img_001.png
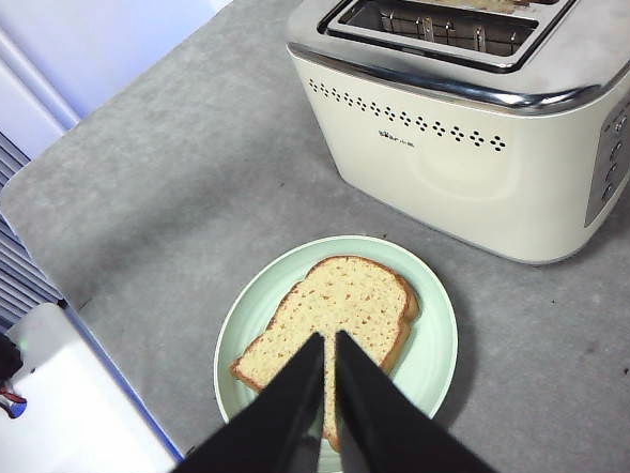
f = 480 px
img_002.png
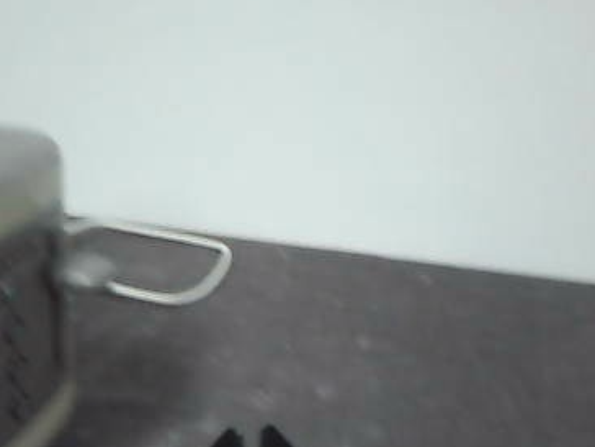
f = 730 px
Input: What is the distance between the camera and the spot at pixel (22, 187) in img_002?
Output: 0.330 m.
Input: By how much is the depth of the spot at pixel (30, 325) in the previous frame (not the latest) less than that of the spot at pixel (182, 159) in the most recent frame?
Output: 0.217 m.
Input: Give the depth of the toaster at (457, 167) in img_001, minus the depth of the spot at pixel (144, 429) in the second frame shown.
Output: -0.113 m.
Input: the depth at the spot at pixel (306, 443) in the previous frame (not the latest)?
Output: 0.088 m.
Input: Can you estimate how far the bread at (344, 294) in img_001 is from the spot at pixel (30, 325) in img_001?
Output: 0.372 m.
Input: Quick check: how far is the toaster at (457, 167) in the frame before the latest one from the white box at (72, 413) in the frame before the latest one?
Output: 0.412 m.
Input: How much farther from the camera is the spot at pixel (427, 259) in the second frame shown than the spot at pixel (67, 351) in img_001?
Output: 0.249 m.
